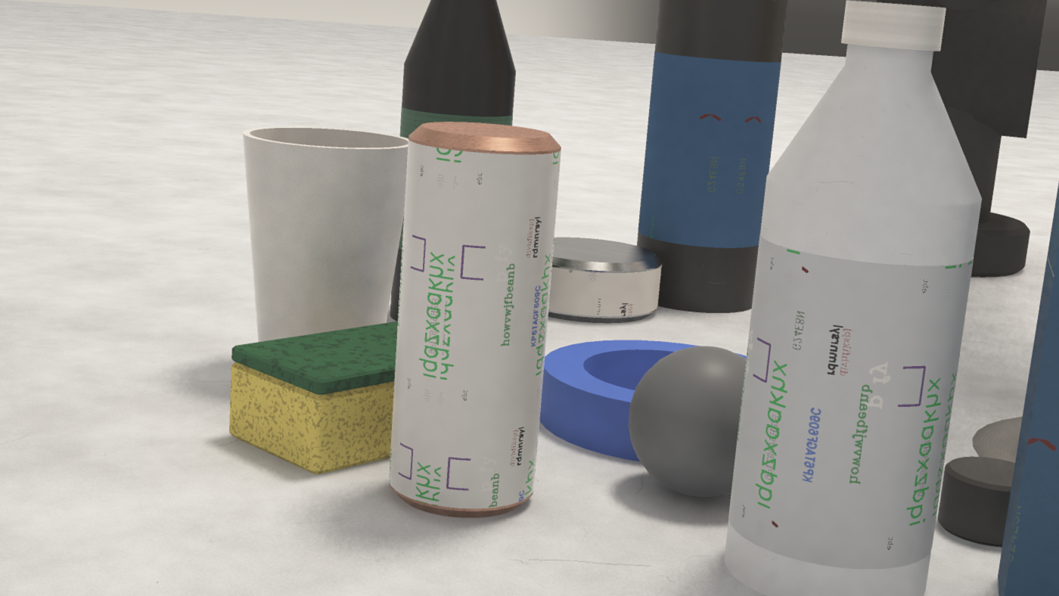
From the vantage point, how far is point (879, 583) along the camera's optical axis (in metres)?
0.450

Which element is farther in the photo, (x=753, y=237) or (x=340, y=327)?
(x=753, y=237)

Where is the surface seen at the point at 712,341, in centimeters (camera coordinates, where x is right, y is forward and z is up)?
(10.1, 79.3, -2.4)

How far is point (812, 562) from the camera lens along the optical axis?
1.474 ft

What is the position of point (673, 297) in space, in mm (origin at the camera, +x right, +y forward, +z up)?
(87, 865, 0)

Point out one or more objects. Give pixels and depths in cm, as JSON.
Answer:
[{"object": "ball", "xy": [690, 420], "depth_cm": 51.7}, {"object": "can", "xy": [473, 316], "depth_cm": 48.6}]

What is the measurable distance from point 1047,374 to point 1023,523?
47mm

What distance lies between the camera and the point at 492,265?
0.483 meters

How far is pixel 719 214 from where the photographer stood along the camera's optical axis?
85.1 centimetres

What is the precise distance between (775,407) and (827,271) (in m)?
0.047

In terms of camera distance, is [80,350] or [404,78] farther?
[404,78]

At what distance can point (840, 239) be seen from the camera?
429 mm

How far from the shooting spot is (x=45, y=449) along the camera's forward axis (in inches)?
21.33

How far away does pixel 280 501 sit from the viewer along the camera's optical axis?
508mm

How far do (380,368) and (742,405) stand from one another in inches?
5.85

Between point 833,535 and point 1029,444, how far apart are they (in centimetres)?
6.5

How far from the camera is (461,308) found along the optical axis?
0.486m

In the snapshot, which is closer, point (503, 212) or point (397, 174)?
point (503, 212)
